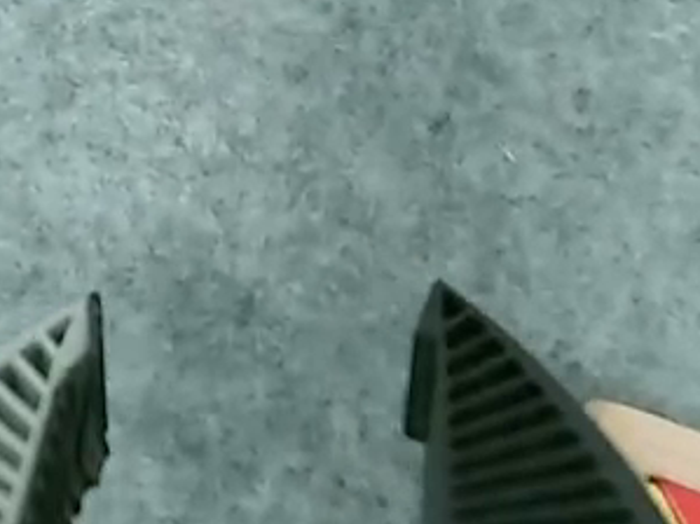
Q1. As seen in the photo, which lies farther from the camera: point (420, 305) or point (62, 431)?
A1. point (420, 305)

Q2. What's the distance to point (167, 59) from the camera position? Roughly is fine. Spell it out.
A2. seventeen centimetres

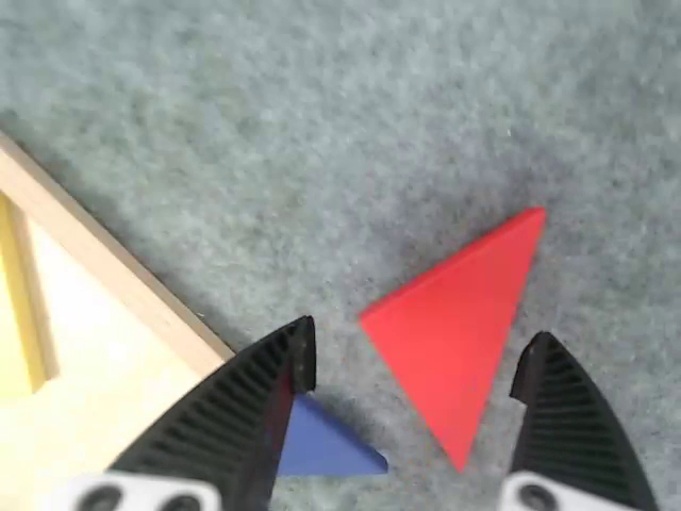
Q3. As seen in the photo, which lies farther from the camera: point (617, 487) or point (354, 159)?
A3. point (354, 159)

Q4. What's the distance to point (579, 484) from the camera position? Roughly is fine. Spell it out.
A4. eight centimetres

